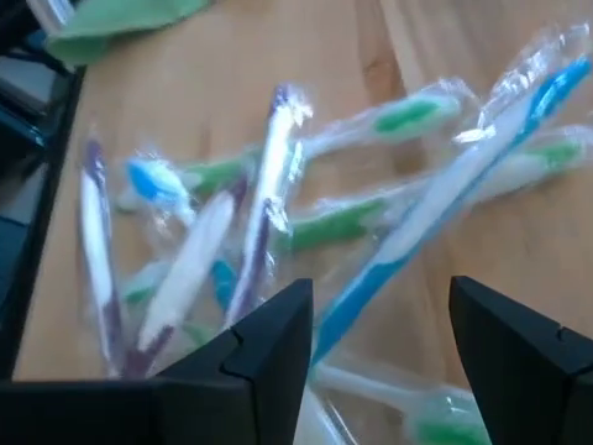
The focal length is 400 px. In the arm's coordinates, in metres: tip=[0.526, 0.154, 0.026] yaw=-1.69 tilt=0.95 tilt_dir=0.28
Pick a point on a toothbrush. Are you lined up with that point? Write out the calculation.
Toothbrush: pixel (450, 187)
Going straight down, the gripper lands at: (414, 308)
Gap right in the image ~ 0.020 m
Gap up in the image ~ 0.027 m
Image right, in the arm's axes = (cos(yaw), sin(yaw)) = (cos(-1.69), sin(-1.69)) = (-0.119, -0.993)
Image up, in the arm's axes = (-sin(yaw), cos(yaw)) = (0.993, -0.119)
Move = gap right * image right + gap up * image up = 0.020 * (-0.119, -0.993) + 0.027 * (0.993, -0.119) = (0.024, -0.023) m
New position = tip + move = (0.526, 0.154) + (0.024, -0.023) = (0.550, 0.131) m
Distance to move = sqrt(0.024**2 + (-0.023)**2) = 0.033 m
Lined up (within 0.02 m)? 0.033 >= 0.02, so no
